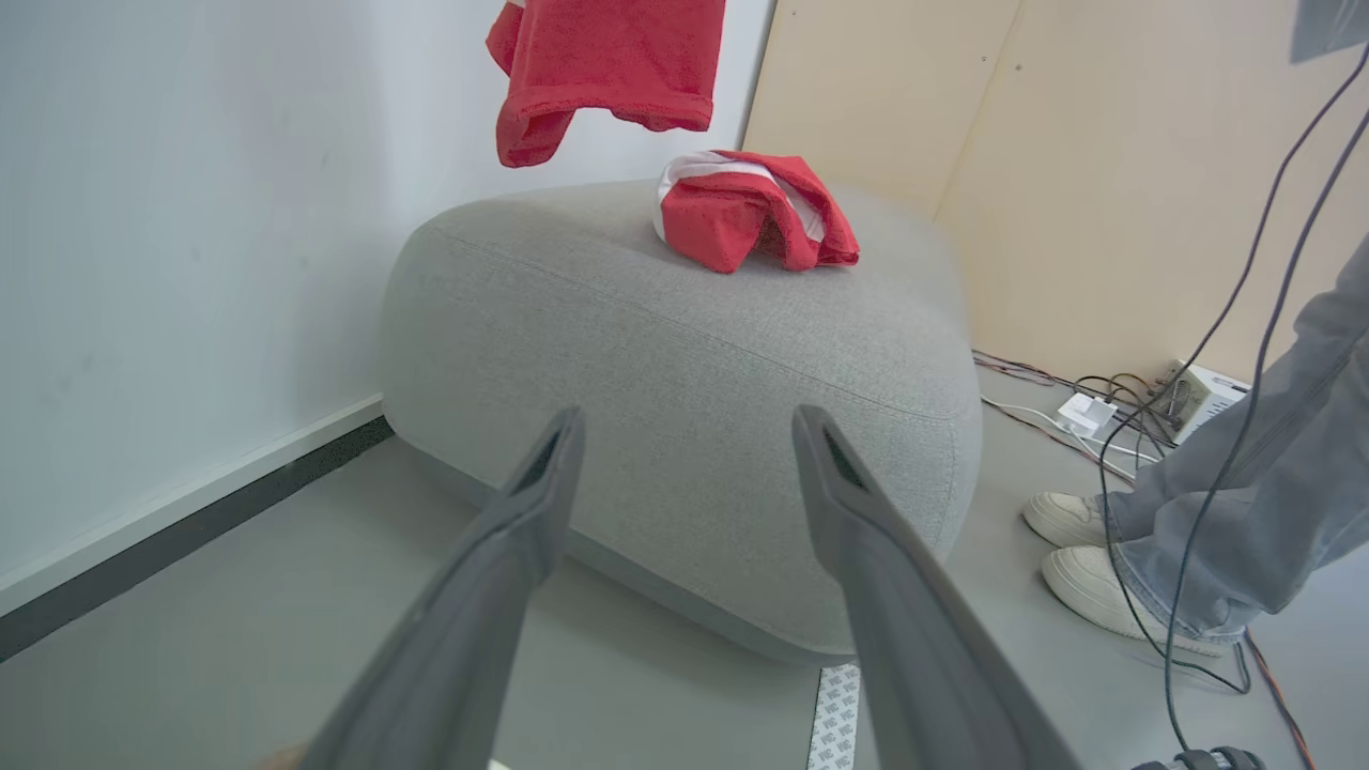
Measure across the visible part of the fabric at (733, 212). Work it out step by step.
Physical size ≈ 16.3 cm
Edges: (654, 212), (841, 212)
Size in pixels = 841 − 654 = 187 px
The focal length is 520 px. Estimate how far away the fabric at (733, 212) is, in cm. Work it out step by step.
Depth = focal length × physical size ÷ size in pixels = 520 × 16.3 ÷ 187 = 45.3 cm
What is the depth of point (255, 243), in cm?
43.9
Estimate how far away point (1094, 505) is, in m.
0.73
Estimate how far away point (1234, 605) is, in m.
0.55
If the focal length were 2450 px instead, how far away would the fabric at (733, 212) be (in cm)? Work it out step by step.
Depth = focal length × physical size ÷ size in pixels = 2450 × 16.3 ÷ 187 = 213.6 cm
